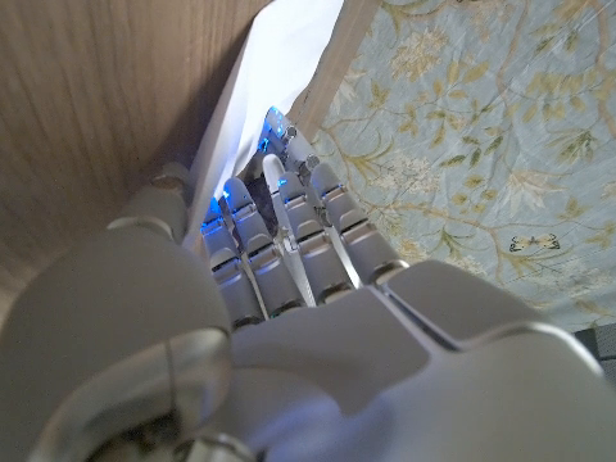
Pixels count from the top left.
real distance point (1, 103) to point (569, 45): 0.638m
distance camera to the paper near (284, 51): 0.187m
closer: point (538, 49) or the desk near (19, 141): the desk near (19, 141)
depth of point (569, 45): 0.470m
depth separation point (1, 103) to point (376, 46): 0.489m
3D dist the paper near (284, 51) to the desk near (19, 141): 0.159m
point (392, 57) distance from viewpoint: 0.549m
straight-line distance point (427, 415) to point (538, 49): 0.601m
